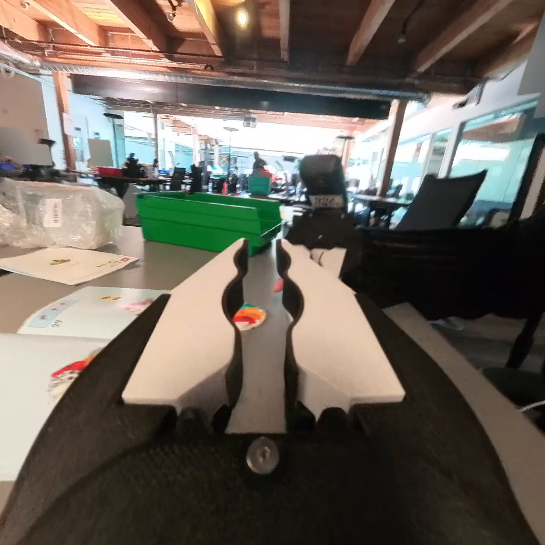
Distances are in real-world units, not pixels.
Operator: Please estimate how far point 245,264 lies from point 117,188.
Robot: ~514.5 centimeters
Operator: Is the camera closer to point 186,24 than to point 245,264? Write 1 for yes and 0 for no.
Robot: 0
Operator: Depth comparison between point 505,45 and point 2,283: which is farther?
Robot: Point 505,45
